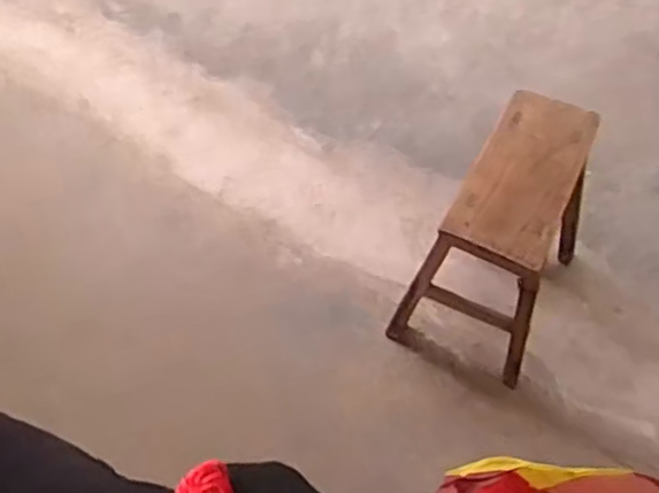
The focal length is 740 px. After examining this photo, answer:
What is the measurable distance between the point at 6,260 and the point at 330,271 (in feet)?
1.744

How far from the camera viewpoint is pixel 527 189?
0.992m

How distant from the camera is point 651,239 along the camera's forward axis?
1250 mm

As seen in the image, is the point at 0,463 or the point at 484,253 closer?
the point at 0,463

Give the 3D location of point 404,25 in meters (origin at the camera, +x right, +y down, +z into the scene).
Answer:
(0.170, -0.502, 1.645)

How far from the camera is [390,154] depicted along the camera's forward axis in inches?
56.54

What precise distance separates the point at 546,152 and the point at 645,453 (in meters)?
0.447

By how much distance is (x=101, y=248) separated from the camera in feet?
4.153

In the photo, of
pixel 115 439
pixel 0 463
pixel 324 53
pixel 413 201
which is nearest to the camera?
pixel 0 463

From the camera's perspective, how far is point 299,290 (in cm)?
121.1

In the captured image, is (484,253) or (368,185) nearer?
(484,253)

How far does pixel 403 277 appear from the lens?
123.1 cm

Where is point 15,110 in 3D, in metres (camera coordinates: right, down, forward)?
(-0.613, -0.267, 1.454)

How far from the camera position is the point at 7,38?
1638mm

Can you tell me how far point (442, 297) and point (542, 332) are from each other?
0.178m

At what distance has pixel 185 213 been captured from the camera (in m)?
1.309

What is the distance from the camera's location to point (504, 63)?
151.3 cm

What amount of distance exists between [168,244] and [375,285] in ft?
1.201

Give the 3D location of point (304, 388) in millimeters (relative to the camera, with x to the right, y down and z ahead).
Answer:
(-39, 224, 1172)

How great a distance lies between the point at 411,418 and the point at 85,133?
0.819 m

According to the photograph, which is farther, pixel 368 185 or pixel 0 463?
pixel 368 185

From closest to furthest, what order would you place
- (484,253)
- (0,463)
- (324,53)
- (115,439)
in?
(0,463), (484,253), (115,439), (324,53)

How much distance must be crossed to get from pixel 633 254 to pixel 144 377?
0.839m
